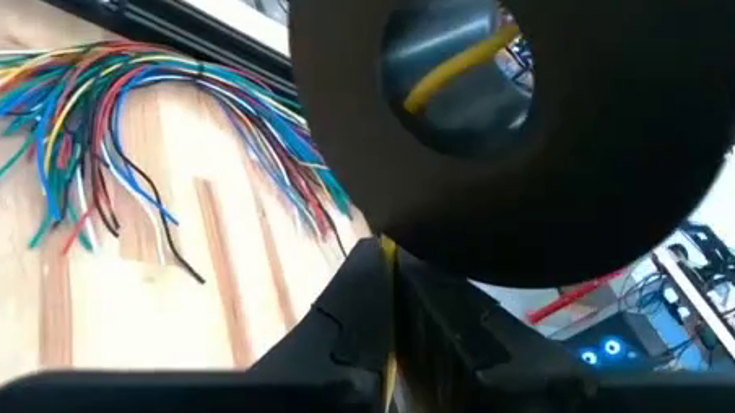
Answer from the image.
(1) Tell me the distance from the camera to the surface at x=586, y=174. Use a full sentence.
Solution: Relative to the camera, the surface at x=586, y=174 sits at a depth of 7.4 cm.
(2) Of the surface at x=153, y=62 and the surface at x=324, y=304, is the latter farther from the camera?
Solution: No.
(3) distance from the plain flange seen at x=548, y=96 to the surface at x=503, y=215? Use a full sentence.
Solution: The distance of the plain flange seen at x=548, y=96 from the surface at x=503, y=215 is about 1.9 cm.
(4) What's the distance to the surface at x=517, y=113 from the camera position? Use a full sentence.
Solution: The image puts the surface at x=517, y=113 at a depth of 8.3 cm.
(5) Report the depth value at the plain flange seen at x=548, y=96. Use a full sentence.
Solution: Along the camera's viewing axis, the plain flange seen at x=548, y=96 is 7.4 cm out.
(6) What's the distance from my viewpoint to the surface at x=392, y=43? Use a full sentence.
Solution: The scene depth at the surface at x=392, y=43 is 8.8 cm.
(7) The surface at x=579, y=99 closer than 10 cm to the lens?
Solution: Yes.
(8) Find the depth of the surface at x=503, y=215. Use a full sentence.
Solution: Relative to the camera, the surface at x=503, y=215 sits at a depth of 8.3 cm.
